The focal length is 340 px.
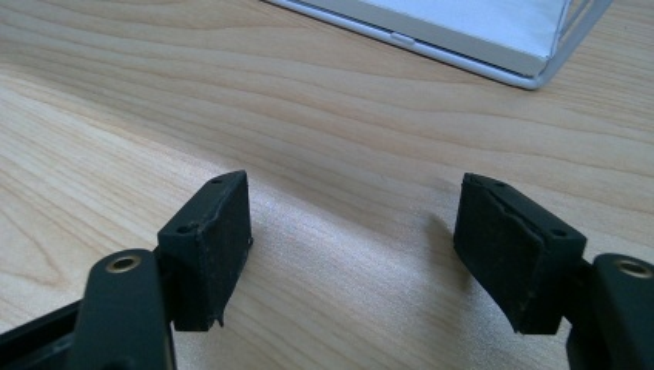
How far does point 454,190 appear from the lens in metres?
0.114

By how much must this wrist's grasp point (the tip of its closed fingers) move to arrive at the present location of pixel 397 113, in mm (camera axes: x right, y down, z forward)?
(19, -34, 17)

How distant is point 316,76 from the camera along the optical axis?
139 mm

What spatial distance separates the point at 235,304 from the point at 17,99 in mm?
124

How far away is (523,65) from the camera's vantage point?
12.8 centimetres

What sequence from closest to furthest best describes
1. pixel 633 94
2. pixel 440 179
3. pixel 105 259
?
pixel 105 259
pixel 440 179
pixel 633 94

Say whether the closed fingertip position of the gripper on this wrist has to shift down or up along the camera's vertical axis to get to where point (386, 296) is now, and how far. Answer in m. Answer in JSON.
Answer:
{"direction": "down", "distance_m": 0.026}

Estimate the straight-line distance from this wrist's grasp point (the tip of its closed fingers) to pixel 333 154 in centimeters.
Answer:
2.0

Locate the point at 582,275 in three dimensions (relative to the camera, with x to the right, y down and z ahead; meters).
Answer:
(0.049, 0.017, 0.063)

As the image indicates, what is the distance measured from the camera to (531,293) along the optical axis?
65 millimetres

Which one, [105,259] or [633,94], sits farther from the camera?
[633,94]

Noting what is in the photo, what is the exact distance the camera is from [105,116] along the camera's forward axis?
0.422 ft

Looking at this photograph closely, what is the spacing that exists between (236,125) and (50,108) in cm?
7.5

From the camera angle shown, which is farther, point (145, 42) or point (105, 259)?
point (145, 42)

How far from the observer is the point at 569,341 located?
65mm

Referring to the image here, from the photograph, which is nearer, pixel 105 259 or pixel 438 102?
pixel 105 259

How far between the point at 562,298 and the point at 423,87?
0.312 feet

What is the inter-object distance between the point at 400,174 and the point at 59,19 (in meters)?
0.173

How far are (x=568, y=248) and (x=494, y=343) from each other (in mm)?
44

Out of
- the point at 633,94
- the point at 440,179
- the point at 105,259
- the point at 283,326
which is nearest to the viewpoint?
the point at 105,259

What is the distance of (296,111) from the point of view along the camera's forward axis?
0.130 metres

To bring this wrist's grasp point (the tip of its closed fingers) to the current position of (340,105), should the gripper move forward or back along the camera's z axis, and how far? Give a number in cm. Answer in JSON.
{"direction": "forward", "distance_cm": 1.9}

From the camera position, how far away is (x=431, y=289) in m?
0.098

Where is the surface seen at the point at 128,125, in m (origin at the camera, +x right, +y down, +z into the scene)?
(-0.075, -0.022, 0.127)

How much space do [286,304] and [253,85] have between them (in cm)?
8.7

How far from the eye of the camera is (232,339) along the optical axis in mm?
91

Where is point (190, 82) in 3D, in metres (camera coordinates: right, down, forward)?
(-0.056, -0.042, 0.137)
